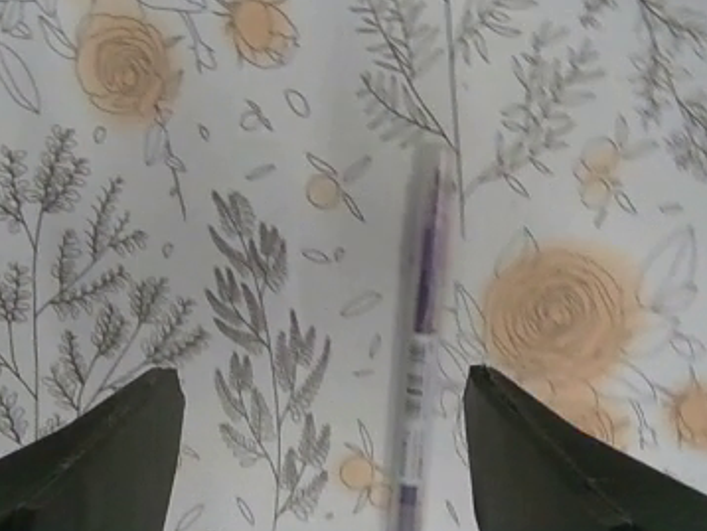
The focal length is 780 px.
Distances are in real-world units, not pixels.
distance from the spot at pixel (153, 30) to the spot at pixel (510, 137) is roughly 10 cm
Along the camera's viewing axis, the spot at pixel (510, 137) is 22 cm out.
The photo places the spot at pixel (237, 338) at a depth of 23 cm.
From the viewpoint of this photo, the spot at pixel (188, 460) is 24 cm away.
